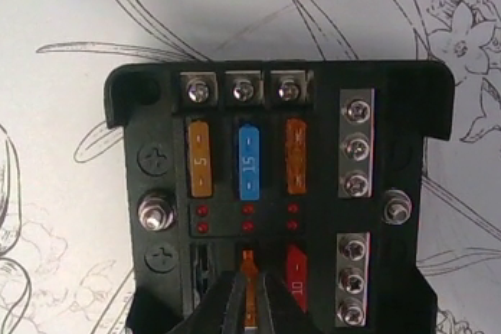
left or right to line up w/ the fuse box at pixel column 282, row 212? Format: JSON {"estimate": "right"}
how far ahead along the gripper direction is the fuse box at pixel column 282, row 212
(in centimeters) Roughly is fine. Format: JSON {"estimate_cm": 2}
